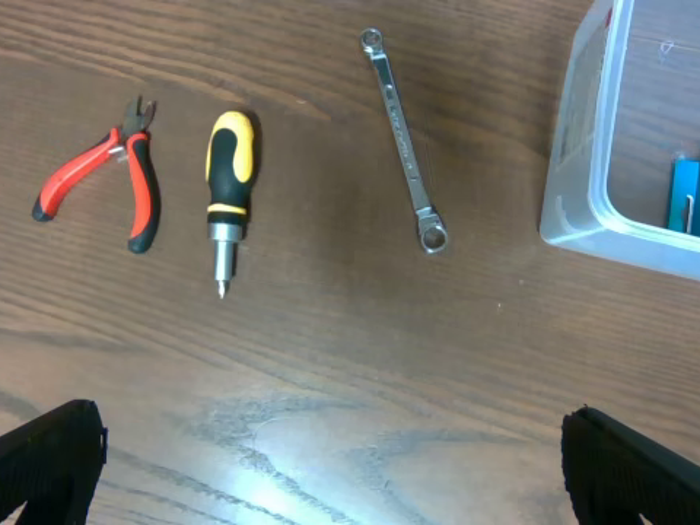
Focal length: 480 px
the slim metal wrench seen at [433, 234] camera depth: 0.32 m
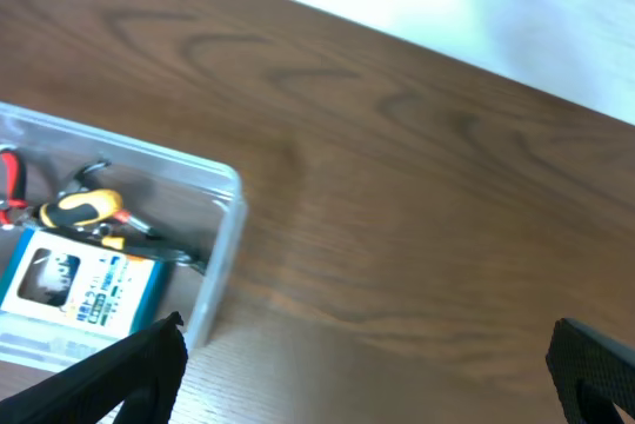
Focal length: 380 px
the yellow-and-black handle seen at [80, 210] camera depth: 0.35 m
